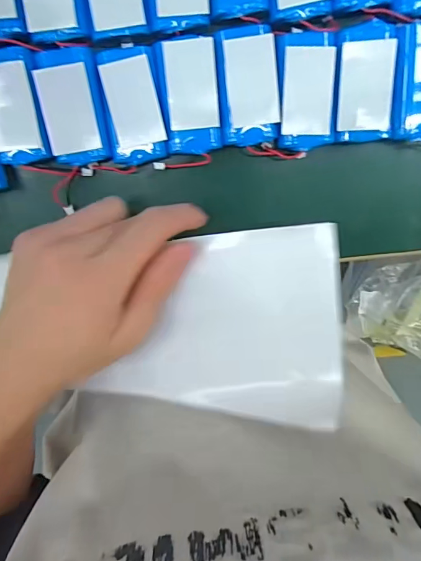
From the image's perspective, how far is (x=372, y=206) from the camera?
11.67 inches

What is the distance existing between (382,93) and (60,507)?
0.35 meters

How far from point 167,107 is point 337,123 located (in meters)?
0.11

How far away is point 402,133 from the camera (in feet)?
0.86

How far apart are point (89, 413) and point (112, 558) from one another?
0.14 meters

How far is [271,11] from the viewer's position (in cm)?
23.8

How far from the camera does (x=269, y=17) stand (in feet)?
0.79

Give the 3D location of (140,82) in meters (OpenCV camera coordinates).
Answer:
(-0.043, -0.122, 0.243)

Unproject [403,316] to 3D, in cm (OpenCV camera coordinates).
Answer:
(46.0, 8.6, 95.8)

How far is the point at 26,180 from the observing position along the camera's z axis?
28.3 centimetres

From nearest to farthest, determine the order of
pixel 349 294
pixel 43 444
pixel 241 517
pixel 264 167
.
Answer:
pixel 241 517 → pixel 264 167 → pixel 43 444 → pixel 349 294

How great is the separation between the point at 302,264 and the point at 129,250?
0.296 ft

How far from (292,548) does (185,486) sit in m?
0.09

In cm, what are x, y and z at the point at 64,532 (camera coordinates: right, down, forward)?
(-9.7, 16.8, 26.5)

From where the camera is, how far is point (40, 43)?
0.24m

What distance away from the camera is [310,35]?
0.24 m

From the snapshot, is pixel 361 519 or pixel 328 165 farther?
pixel 328 165

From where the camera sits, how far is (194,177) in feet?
0.94

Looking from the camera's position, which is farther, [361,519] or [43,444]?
[43,444]

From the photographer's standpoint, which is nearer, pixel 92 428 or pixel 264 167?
pixel 264 167

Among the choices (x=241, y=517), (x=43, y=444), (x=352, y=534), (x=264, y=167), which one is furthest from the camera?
(x=43, y=444)

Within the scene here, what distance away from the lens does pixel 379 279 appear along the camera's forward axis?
0.80 meters

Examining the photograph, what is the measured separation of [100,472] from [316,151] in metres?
0.29
